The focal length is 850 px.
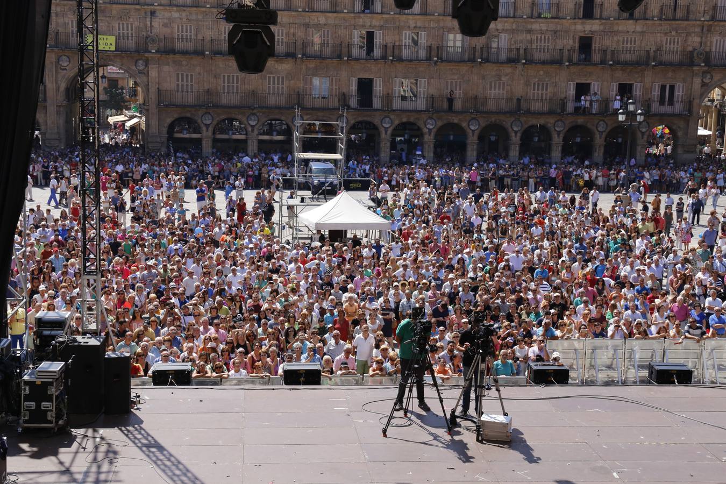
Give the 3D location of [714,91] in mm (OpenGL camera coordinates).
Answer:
(23960, 10269, -57969)

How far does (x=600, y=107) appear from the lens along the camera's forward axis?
43500 mm

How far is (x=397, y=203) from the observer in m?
26.8

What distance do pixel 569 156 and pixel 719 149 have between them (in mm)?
15020

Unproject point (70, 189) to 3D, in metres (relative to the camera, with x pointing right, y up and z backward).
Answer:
(-8.61, 1.56, -25.08)

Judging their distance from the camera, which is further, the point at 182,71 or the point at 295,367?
the point at 182,71

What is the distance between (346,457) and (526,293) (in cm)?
784

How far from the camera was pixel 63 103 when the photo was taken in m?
41.2

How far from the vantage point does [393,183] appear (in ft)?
116

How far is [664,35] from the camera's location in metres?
42.8

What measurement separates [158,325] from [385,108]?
30895 mm

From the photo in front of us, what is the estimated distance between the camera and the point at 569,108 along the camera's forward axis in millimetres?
43438

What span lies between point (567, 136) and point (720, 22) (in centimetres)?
940

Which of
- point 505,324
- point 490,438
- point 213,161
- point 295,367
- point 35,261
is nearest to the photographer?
point 490,438

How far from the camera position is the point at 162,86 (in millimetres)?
41594

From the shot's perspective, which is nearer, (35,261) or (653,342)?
(653,342)

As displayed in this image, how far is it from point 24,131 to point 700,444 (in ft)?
26.6

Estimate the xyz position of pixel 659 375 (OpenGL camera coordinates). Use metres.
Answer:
(4.10, -1.85, -11.80)

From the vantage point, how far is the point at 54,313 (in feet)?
34.4

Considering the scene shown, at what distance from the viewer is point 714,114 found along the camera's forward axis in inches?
2173

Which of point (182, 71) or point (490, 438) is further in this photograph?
point (182, 71)

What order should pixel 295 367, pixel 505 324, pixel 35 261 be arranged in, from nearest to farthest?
pixel 295 367
pixel 505 324
pixel 35 261

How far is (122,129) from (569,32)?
3109cm
